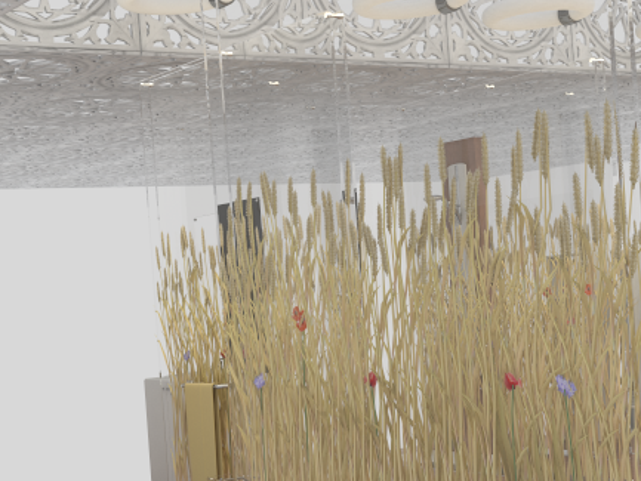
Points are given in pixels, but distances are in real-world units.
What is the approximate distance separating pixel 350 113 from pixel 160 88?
3.46 m

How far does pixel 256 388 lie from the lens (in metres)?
4.59

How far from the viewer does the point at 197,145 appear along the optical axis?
7.14 meters

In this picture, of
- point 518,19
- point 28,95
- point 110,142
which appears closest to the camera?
point 518,19

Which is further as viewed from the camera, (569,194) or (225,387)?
(225,387)

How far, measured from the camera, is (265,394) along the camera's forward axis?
455cm

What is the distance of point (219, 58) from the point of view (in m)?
4.70

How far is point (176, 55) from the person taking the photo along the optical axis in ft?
26.2

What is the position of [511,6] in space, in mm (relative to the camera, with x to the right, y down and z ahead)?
(497, -615, 3602)

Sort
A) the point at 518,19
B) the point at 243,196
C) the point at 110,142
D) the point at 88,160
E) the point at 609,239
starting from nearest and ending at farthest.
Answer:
1. the point at 609,239
2. the point at 518,19
3. the point at 243,196
4. the point at 110,142
5. the point at 88,160

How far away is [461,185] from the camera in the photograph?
3766 millimetres

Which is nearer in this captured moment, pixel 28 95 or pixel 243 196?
pixel 243 196

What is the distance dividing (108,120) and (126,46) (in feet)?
8.62

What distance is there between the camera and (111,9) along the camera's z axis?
772cm

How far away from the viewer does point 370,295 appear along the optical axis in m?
4.09

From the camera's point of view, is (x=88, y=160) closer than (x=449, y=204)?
No

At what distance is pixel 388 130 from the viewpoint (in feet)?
13.1

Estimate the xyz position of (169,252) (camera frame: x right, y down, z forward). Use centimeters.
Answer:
(-85, 7, 741)

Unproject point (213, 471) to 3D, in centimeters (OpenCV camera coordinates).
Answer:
(-57, 124, 697)

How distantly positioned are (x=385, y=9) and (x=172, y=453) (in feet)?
13.4

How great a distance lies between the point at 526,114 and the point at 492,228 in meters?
0.32

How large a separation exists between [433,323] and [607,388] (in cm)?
64

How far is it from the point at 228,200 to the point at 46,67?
363 cm
